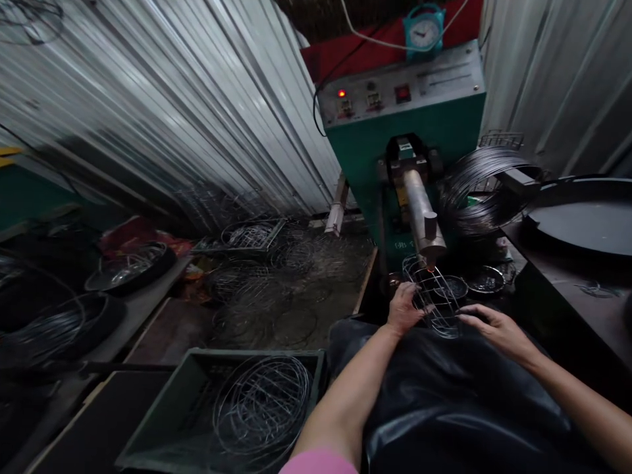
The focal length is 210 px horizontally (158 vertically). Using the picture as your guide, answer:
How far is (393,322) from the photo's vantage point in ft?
1.319

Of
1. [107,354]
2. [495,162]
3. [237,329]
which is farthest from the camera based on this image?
[237,329]

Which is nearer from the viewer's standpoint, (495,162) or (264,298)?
(495,162)

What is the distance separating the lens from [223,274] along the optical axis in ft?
4.820

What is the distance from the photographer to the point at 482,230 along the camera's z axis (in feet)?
1.708

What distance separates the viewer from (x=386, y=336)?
0.382 metres

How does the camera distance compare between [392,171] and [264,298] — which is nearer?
[392,171]

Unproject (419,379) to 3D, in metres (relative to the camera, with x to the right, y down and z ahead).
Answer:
(0.212, 0.394, 0.384)

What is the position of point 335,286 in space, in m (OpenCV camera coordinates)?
(0.129, 0.407, 1.295)

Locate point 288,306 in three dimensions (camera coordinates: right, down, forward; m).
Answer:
(-0.138, 0.526, 1.243)

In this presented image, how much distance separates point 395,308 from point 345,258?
0.939 m

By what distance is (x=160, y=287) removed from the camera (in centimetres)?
140.2

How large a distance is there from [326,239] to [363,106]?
3.584ft

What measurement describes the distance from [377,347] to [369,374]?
0.055 meters

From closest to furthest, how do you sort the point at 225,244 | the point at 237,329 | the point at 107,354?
the point at 107,354, the point at 237,329, the point at 225,244

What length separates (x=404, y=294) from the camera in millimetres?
415

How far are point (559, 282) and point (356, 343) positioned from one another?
22.76 inches

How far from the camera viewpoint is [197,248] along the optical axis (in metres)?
1.661

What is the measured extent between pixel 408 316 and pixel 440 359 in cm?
17.8

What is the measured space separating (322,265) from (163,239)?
4.144 feet

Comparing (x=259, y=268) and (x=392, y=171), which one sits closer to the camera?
(x=392, y=171)

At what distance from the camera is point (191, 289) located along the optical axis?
1626mm

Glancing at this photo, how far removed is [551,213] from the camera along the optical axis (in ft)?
1.593
